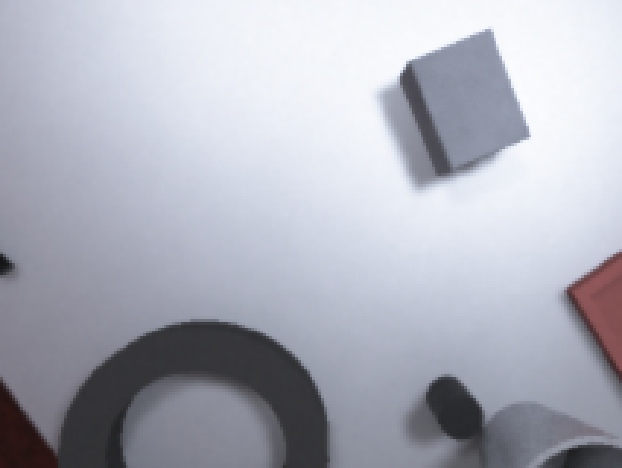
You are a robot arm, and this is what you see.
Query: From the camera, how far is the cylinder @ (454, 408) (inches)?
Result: 11.5
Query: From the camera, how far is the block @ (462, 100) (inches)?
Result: 11.3
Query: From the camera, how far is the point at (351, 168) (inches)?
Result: 12.9
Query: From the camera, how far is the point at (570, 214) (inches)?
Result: 12.8
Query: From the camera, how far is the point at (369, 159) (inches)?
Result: 12.9
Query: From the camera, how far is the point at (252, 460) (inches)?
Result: 13.1
